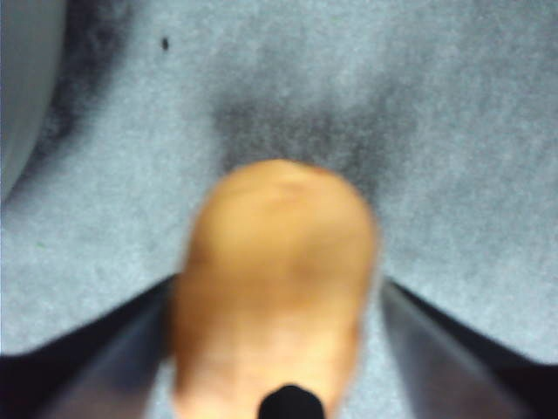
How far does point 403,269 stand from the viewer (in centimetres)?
14.8

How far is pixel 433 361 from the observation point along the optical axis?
9.7 cm

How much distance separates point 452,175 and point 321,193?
57 millimetres

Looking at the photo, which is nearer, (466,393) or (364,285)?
(466,393)

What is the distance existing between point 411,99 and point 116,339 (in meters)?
0.113

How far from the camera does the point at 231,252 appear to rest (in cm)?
10.1

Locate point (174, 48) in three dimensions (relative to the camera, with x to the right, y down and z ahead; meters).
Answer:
(-0.039, -0.056, 0.138)

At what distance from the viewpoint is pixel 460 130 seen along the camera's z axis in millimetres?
133

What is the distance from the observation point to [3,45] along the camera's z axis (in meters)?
0.095

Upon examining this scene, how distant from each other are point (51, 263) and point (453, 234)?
0.531 feet

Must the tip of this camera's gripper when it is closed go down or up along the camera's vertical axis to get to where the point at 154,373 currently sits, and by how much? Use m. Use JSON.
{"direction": "down", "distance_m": 0.019}

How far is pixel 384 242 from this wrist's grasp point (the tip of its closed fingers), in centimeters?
4.1

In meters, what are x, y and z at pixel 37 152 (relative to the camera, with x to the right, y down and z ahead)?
(-0.098, -0.022, 0.155)

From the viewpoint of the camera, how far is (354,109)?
136 mm

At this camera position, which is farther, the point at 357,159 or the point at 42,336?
the point at 42,336

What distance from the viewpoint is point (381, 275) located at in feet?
0.491

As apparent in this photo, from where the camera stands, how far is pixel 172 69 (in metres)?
0.140

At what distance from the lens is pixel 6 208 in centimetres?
16.3

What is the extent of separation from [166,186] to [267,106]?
0.164 feet

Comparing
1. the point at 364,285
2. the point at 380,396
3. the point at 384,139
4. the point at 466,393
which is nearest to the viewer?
the point at 466,393

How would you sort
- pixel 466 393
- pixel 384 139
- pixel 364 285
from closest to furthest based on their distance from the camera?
pixel 466 393
pixel 364 285
pixel 384 139

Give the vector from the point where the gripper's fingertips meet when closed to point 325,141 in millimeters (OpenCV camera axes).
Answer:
(14, -50, 6)

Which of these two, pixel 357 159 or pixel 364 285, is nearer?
pixel 364 285

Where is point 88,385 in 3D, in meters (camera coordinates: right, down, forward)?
(-0.038, 0.034, 0.077)

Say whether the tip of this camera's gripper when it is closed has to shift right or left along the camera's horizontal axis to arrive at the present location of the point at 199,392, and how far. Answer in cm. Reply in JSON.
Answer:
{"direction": "left", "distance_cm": 2.2}

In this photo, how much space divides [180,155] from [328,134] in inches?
2.20

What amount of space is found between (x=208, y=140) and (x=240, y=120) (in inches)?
0.55
